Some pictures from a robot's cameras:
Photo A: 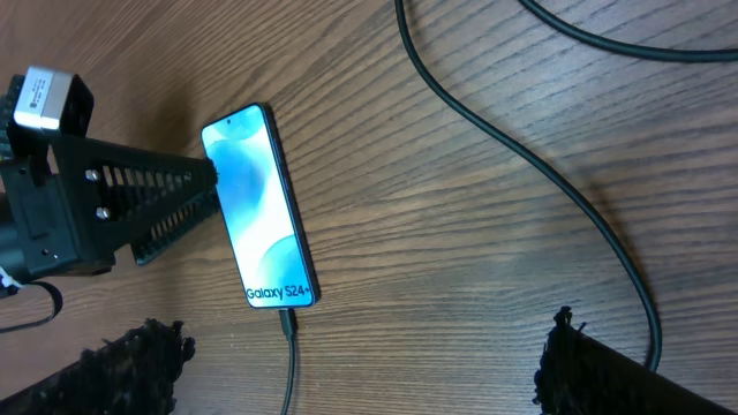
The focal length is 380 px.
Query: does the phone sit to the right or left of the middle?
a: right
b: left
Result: b
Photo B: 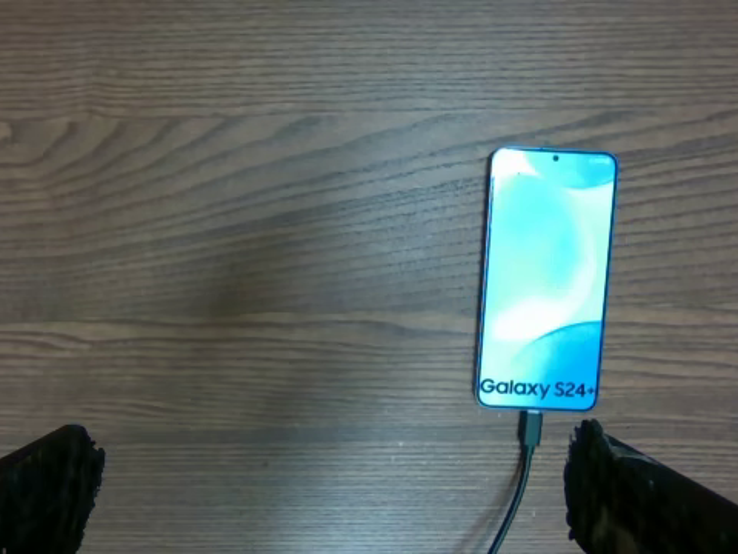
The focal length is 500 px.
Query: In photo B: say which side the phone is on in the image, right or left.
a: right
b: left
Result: a
